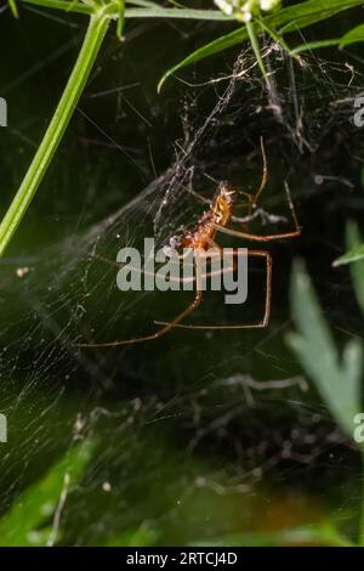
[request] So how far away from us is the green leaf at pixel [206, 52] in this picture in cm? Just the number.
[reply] 11.2
